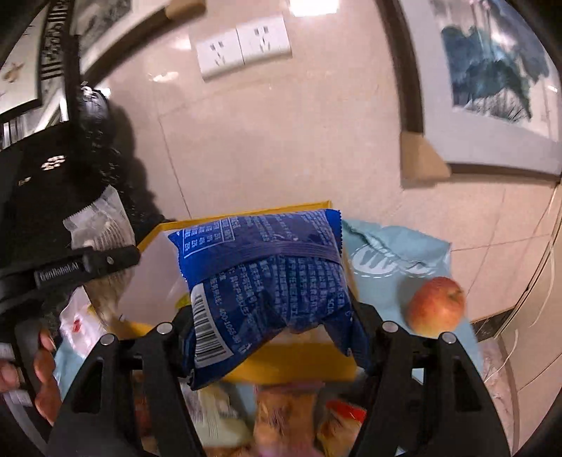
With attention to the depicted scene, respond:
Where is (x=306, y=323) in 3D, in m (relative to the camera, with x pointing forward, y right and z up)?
(0.082, 0.011, -0.038)

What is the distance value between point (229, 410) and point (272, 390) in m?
0.053

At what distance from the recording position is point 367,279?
324 mm

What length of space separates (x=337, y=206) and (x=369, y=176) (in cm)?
8.9

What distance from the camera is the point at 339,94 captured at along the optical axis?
303 mm

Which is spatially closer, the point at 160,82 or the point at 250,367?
the point at 250,367

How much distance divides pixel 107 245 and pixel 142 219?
13.17 inches

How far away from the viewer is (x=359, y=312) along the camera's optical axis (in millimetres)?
84

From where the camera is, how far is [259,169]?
1.329 ft

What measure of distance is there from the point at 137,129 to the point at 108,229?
39.1 centimetres

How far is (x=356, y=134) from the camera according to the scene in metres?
0.336

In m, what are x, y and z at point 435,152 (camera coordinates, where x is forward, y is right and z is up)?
(0.270, 0.258, 0.128)

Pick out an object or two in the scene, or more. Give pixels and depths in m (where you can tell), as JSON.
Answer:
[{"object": "apple", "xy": [435, 306], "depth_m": 0.181}, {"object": "blue snack bag", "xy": [267, 274], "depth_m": 0.081}, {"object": "clear bag", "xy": [102, 225]}, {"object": "light blue cloth", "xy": [386, 267], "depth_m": 0.336}]

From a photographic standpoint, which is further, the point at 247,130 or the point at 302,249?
the point at 247,130

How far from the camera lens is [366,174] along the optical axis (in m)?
0.370

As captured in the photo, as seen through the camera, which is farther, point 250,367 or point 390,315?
point 390,315

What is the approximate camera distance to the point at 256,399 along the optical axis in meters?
0.176

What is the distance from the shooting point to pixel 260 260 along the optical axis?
3.27 inches
